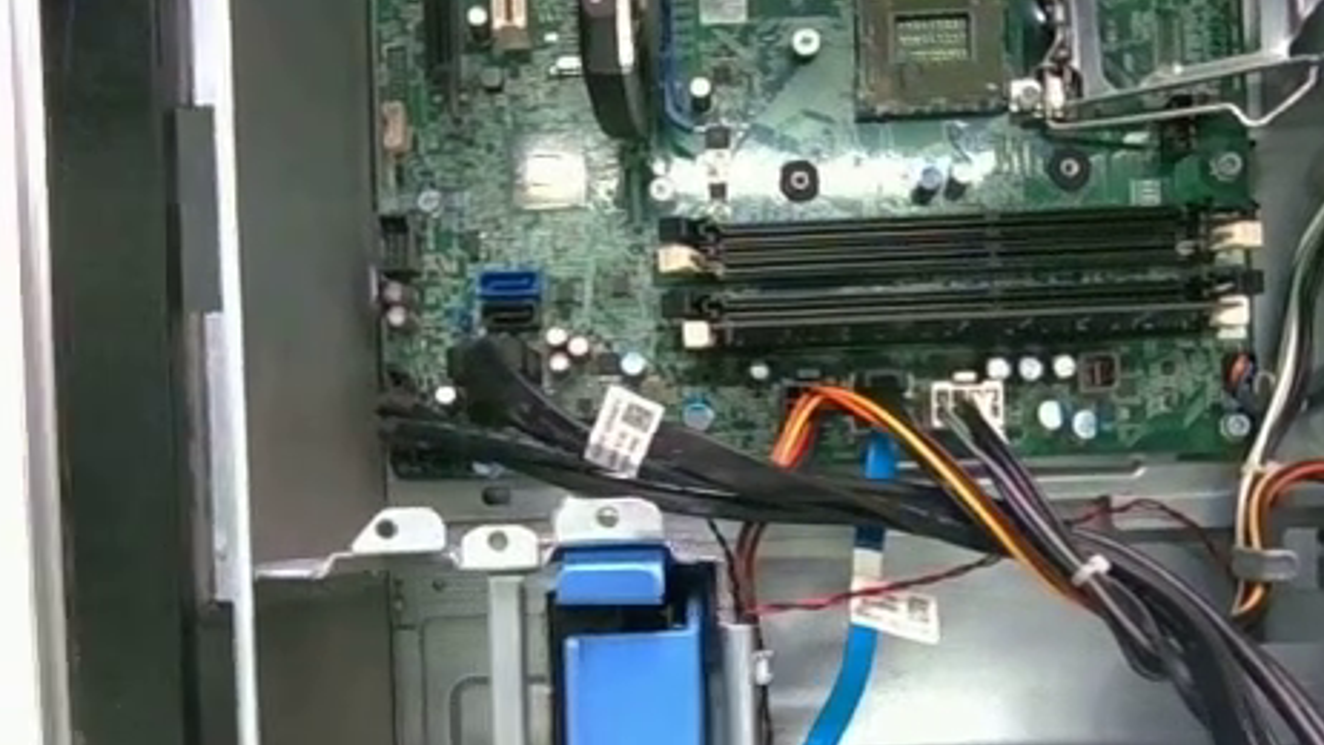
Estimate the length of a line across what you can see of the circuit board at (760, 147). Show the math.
True span ≈ 24.4 cm
Opposite edges: (379, 147), (1248, 147)
Span in the image = 1248 − 379 = 869 px
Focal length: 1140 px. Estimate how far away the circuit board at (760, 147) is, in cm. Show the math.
Distance = focal length × true span ÷ span in the image = 1140 × 24.4 ÷ 869 = 32.0 cm
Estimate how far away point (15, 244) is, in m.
0.353
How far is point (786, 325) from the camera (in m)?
0.305
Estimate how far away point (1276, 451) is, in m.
0.314
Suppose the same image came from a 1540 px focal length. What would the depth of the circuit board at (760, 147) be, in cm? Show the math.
Distance = focal length × true span ÷ span in the image = 1540 × 24.4 ÷ 869 = 43.2 cm
